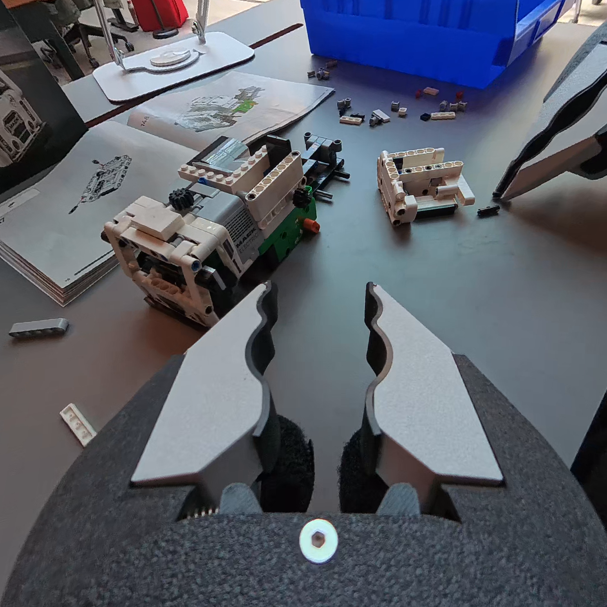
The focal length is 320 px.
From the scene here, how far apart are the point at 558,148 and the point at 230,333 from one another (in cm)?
25.4

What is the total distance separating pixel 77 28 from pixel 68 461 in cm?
426.4

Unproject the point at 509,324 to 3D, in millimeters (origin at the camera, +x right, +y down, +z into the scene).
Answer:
(130, 14, 189)

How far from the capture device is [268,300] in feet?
0.423

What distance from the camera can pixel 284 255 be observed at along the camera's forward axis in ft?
0.809

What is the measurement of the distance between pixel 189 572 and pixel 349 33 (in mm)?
549

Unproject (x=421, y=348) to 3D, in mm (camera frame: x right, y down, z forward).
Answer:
(37, 14, 95)

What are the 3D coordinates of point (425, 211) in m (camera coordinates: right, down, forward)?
(0.098, -0.072, 0.249)

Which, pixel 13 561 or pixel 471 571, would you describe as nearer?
pixel 471 571

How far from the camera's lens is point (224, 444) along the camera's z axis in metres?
0.068

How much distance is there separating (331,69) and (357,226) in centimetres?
32.1

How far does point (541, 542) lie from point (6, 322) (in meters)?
0.331

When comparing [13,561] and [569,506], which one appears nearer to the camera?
[569,506]

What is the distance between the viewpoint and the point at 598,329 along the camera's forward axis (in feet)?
0.584

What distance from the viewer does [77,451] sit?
7.23 inches

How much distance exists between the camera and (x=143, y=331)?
228 mm

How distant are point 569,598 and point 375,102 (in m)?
0.441

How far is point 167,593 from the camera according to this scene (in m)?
0.043

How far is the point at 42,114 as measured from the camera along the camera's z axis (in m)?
0.364

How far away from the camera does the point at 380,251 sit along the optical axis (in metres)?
0.241
